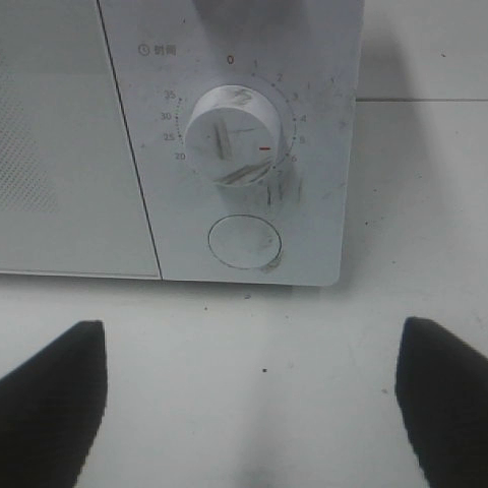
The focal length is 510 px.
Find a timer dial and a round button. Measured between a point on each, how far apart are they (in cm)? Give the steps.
Timer dial: at (230, 134), depth ≈ 19.2 cm
Round button: at (244, 241), depth ≈ 24.7 cm
Offset in the image plane ≈ 4.3 cm
Depth offset = 24.7 - 19.2 = 5.5 cm
Total distance = sqrt(offset in the image plane^2 + depth offset^2) = sqrt(4.3^2 + 5.5^2) = 7.0 cm
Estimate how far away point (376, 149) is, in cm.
40.1
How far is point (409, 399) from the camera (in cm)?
11.3
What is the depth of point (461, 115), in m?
0.441
